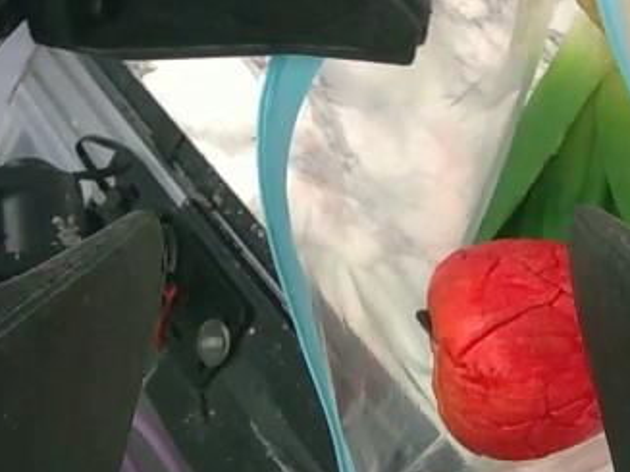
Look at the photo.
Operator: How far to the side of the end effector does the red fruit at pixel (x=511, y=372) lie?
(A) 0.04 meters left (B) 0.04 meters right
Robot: B
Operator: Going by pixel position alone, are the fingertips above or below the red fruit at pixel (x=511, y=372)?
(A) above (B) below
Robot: A
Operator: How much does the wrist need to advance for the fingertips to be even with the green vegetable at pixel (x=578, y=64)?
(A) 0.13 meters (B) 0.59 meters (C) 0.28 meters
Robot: A
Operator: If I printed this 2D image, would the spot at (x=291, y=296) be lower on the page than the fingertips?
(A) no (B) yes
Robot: B
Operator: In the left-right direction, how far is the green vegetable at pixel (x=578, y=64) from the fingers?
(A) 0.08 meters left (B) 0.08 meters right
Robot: B
